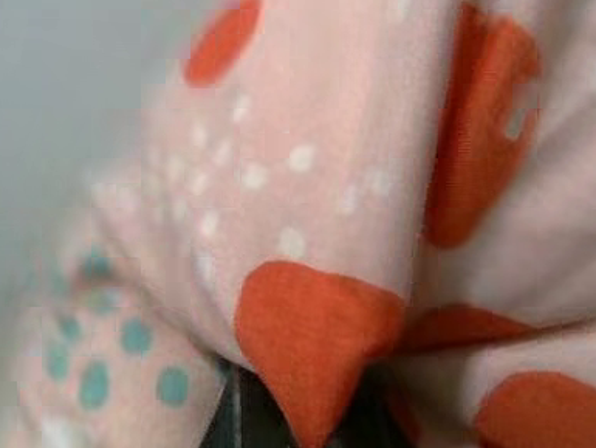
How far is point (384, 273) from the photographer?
71mm

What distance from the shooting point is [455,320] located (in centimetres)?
8.2

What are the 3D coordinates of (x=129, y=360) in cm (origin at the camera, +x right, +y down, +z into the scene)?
(-3.0, 2.4, 10.7)

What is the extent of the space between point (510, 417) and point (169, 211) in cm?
6.0

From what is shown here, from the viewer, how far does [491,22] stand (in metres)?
0.073

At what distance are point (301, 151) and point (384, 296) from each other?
0.022 m

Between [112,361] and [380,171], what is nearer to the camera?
[380,171]

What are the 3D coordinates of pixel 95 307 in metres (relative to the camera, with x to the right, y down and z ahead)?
(-0.040, 0.017, 0.120)

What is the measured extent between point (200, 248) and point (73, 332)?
0.046 meters

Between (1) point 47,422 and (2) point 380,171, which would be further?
(1) point 47,422

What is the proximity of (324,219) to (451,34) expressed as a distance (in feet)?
0.081

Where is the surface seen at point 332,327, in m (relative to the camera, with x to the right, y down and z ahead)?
(0.004, 0.012, 0.071)

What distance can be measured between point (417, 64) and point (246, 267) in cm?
3.2

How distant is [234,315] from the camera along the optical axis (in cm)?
8.1

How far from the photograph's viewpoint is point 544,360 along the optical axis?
0.075 meters

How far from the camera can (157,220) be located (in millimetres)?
106

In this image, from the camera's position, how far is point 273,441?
0.073 m

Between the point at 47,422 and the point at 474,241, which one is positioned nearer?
the point at 474,241

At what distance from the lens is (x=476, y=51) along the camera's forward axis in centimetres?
7.4

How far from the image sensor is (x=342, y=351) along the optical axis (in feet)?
0.232

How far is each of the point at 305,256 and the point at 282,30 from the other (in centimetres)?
3.9
